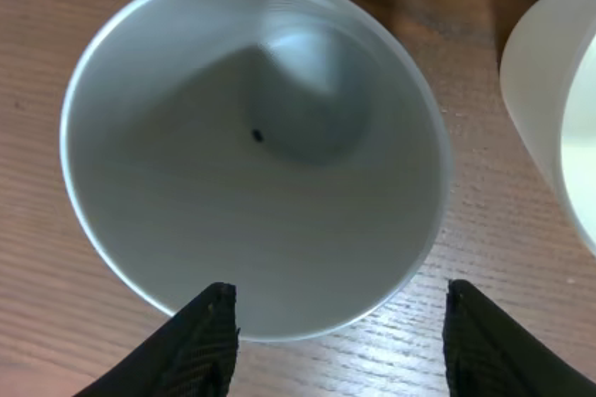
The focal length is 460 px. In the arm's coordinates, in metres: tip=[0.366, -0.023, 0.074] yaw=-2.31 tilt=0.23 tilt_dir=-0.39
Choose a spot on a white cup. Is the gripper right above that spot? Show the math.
White cup: at (258, 149)
Where the gripper would land: (328, 282)
Gap right in the image ~ -0.031 m
Gap up in the image ~ 0.013 m
Image right, in the arm's axes = (cos(yaw), sin(yaw)) = (cos(-2.31), sin(-2.31)) = (-0.674, -0.739)
Image up, in the arm's axes = (-sin(yaw), cos(yaw)) = (0.739, -0.674)
Move = gap right * image right + gap up * image up = -0.031 * (-0.674, -0.739) + 0.013 * (0.739, -0.674) = (0.031, 0.014) m
Target = tip + move = (0.366, -0.023) + (0.031, 0.014) = (0.397, -0.009) m
Distance to move = sqrt(0.031**2 + 0.014**2) = 0.034 m
Lined up (within 0.02 m)? 0.034 >= 0.02, so no
